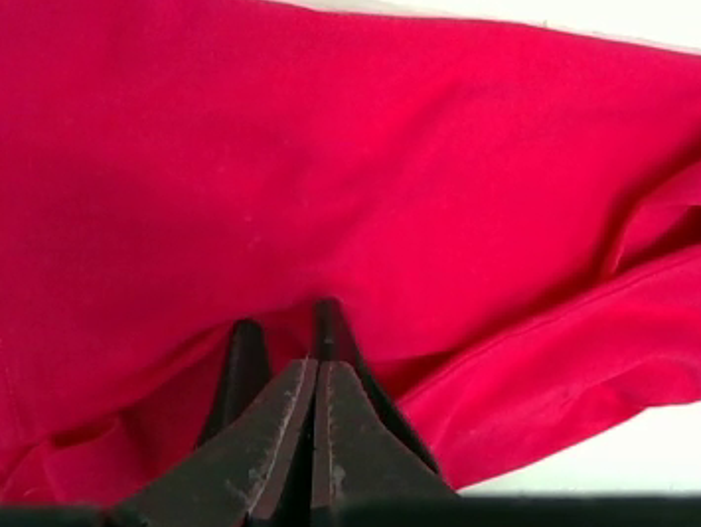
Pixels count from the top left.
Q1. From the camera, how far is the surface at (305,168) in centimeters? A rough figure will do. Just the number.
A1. 28

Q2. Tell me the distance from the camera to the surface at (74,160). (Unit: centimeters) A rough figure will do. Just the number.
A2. 24

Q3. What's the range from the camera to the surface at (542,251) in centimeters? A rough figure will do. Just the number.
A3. 35

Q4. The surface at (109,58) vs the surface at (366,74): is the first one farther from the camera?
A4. No

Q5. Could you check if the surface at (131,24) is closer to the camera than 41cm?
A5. Yes

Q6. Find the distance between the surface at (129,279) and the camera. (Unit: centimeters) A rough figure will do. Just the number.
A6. 27

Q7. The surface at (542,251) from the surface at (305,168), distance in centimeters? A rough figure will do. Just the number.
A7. 13

